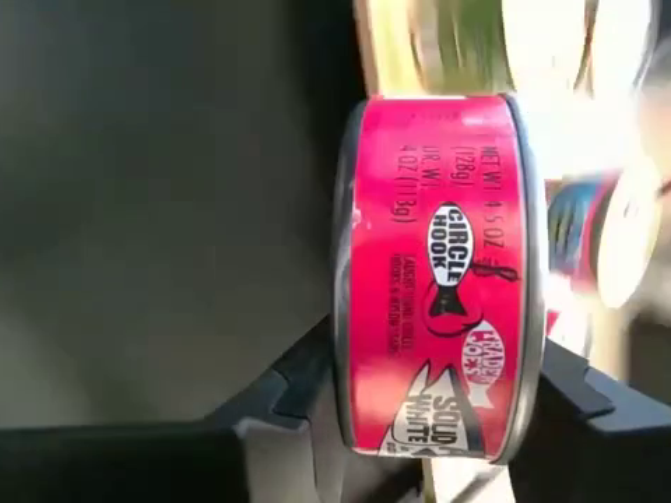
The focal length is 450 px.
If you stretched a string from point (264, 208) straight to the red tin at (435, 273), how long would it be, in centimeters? approx. 21.5 cm
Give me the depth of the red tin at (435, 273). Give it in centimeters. approx. 7.0 cm
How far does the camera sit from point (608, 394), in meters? approx. 0.062 m
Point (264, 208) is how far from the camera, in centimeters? approx. 27.6 cm
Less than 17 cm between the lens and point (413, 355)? yep
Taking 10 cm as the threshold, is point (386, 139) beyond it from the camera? nope
